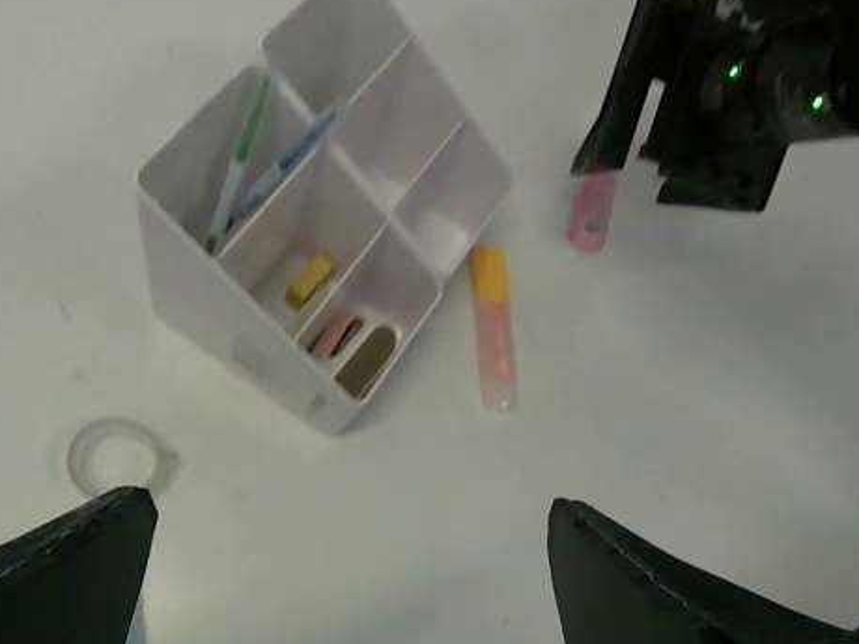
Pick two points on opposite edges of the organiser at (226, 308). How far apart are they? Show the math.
Actual span ≈ 21.5 cm
Edge pixels: (205, 349), (430, 61)
Span in pixels = √((430 − 205)² + (349 − 61)²) = 365 px
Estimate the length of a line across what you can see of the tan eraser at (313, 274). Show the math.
Actual span ≈ 4.0 cm
Edge pixels: (288, 304), (330, 256)
Span in pixels = √((330 − 288)² + (304 − 256)²) = 64 px
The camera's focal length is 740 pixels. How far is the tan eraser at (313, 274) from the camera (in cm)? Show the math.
Distance from the camera = focal length × actual span ÷ span in pixels = 740 × 4.0 ÷ 64 = 46.2 cm
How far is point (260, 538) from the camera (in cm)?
42.7
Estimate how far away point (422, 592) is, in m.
0.442
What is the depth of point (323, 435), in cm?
45.4
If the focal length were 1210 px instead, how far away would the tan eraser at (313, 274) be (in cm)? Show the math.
Distance from the camera = focal length × actual span ÷ span in pixels = 1210 × 4.0 ÷ 64 = 75.6 cm
